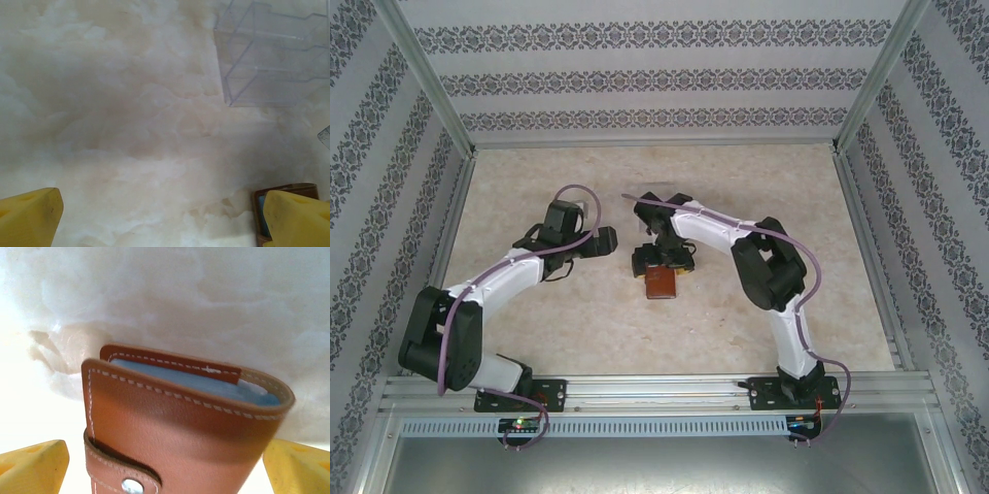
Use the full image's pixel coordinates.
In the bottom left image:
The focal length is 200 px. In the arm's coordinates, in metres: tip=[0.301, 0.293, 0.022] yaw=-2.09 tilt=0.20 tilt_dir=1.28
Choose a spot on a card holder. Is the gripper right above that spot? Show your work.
Card holder: at (180, 421)
Where the gripper would land: (166, 449)
Offset right in the image: about 0.007 m
Offset up in the image: about 0.030 m
Image right, in the arm's axes = (cos(yaw), sin(yaw)) = (cos(-2.09), sin(-2.09)) = (-0.496, -0.868)
Image up, in the arm's axes = (-sin(yaw), cos(yaw)) = (0.868, -0.496)
Move = offset right * image right + offset up * image up = 0.007 * (-0.496, -0.868) + 0.030 * (0.868, -0.496) = (0.023, -0.021) m
Goal = tip + move = (0.301, 0.293) + (0.023, -0.021) = (0.324, 0.272) m
Distance to move = sqrt(0.023^2 + (-0.021)^2) = 0.031 m
Lined up (within 0.02 m)? 0.031 >= 0.02, so no
